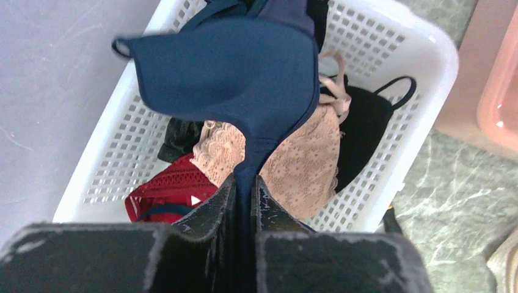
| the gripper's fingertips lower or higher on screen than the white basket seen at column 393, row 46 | lower |
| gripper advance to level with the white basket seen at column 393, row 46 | 16 centimetres |
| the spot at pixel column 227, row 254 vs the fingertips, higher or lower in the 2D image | lower |
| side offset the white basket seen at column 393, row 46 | right 13 centimetres |
